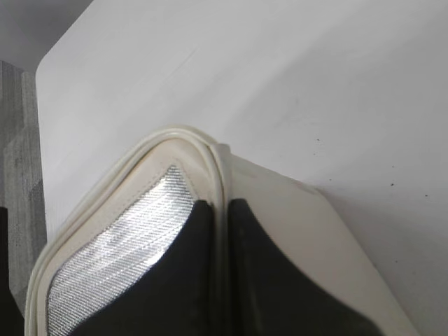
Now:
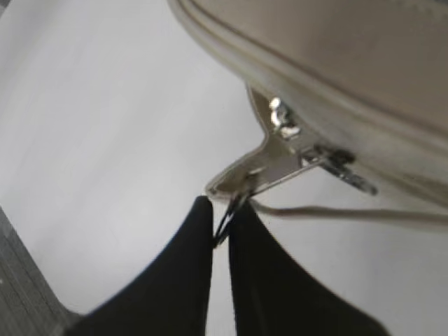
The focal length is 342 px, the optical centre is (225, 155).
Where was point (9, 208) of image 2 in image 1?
[48, 220]
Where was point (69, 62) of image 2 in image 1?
[120, 127]
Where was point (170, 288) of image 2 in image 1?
on the gripper
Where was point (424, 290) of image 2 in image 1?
out of view
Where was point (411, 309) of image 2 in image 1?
out of view
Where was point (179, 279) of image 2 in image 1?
on the gripper
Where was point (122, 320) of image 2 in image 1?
on the gripper
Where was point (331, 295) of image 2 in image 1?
on the gripper
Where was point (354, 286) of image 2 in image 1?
out of view
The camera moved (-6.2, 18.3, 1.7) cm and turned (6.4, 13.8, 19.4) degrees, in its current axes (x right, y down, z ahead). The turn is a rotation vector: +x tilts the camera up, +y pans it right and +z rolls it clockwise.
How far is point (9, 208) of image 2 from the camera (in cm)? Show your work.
Match in image 1: (48, 220)
Lens distortion: small
With the camera's turn undone = (48, 220) rotated by (-6.4, -13.8, -19.4) degrees = (-34, 359)
Shift in y = 359 − 208 = 151 px
Pixels from centre = 359 − 155 = 204 px
Depth = (focal length × move down − pixels from centre × move ahead) ÷ shift = (342 × 18.3 − 204 × 1.7) ÷ 151 = (6258.6 − 346.8) ÷ 151 = 5911.8 ÷ 151 = 39.2 cm
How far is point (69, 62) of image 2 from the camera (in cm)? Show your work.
Match in image 1: (120, 127)
Lens distortion: small
With the camera's turn undone = (120, 127) rotated by (-6.4, -13.8, -19.4) degrees = (25, 219)
Shift in y = 219 − 62 = 157 px
Pixels from centre = 219 − 155 = 64 px
Depth = (focal length × move down − pixels from centre × move ahead) ÷ shift = (342 × 18.3 − 64 × 1.7) ÷ 157 = (6258.6 − 108.8) ÷ 157 = 6149.8 ÷ 157 = 39.2 cm
